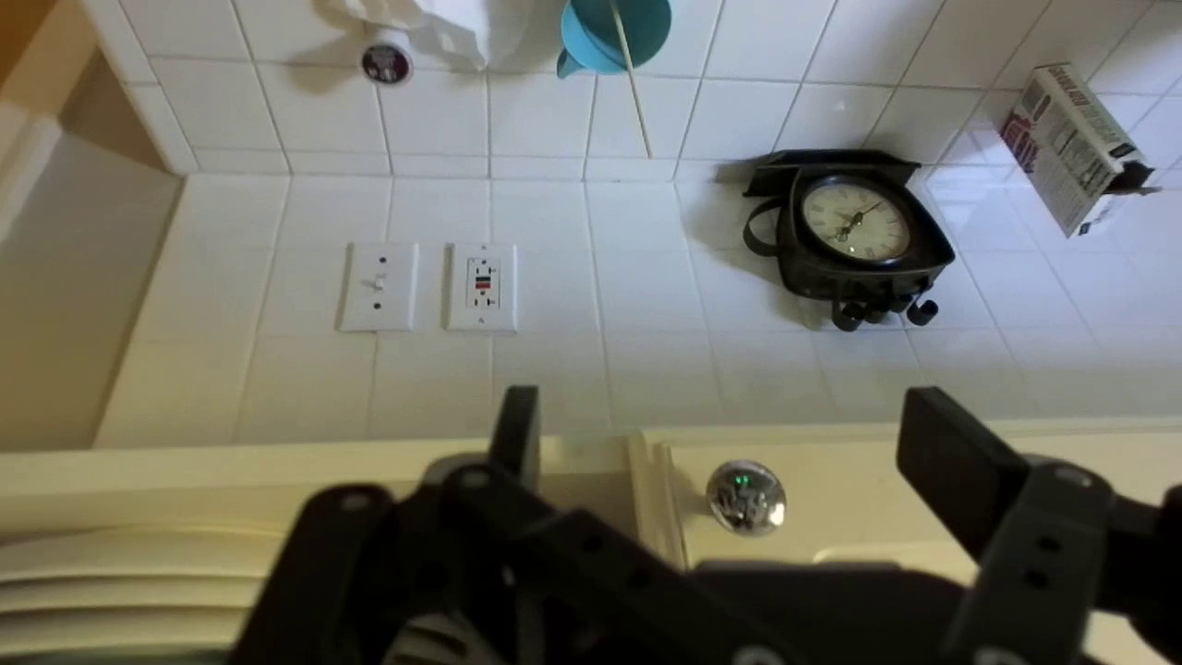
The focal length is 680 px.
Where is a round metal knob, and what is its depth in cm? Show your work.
Location: (747, 500)
Endpoints: (706, 498), (786, 498)
Span in the image = 786 - 706 = 80 px
Physical span ~ 3.0 cm
Distance = focal length * physical span / span in the image = 680 * 3.0 / 80 = 25.5 cm
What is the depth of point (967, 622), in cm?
7.5
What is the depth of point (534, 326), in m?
0.69
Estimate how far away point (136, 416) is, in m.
0.58
